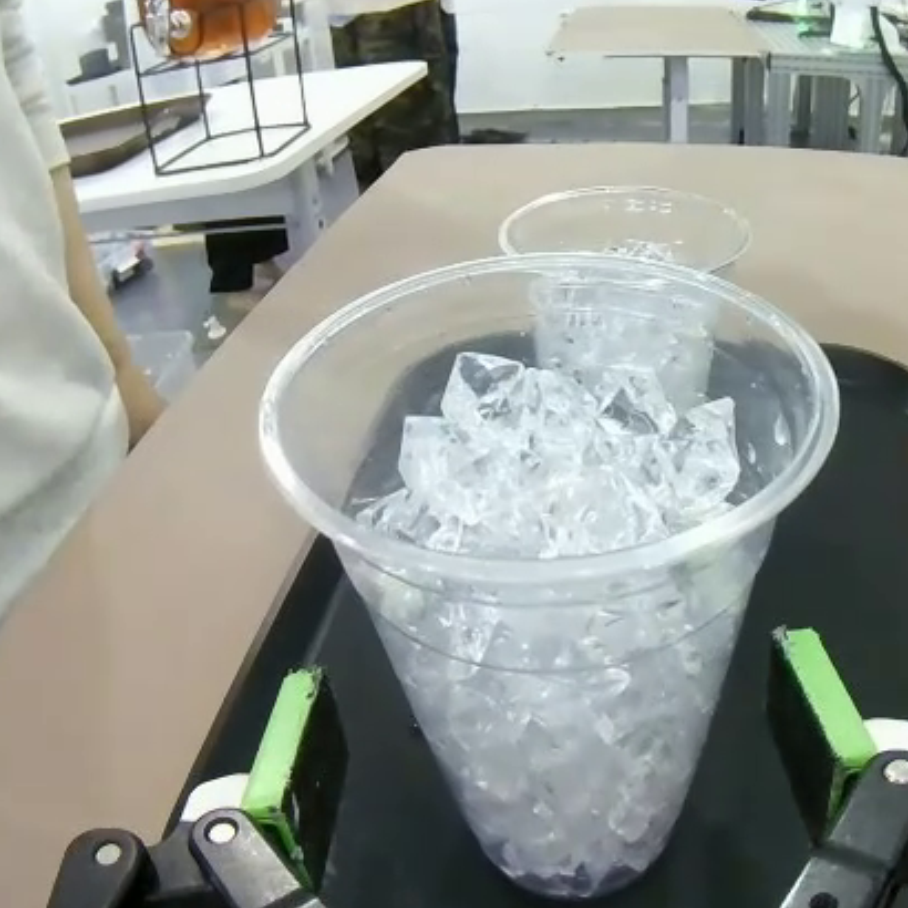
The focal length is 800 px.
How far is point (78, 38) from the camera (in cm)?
363.9
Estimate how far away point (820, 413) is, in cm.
11.6
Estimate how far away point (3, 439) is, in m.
0.351
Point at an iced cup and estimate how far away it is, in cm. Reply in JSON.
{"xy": [559, 678], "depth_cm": 11.6}
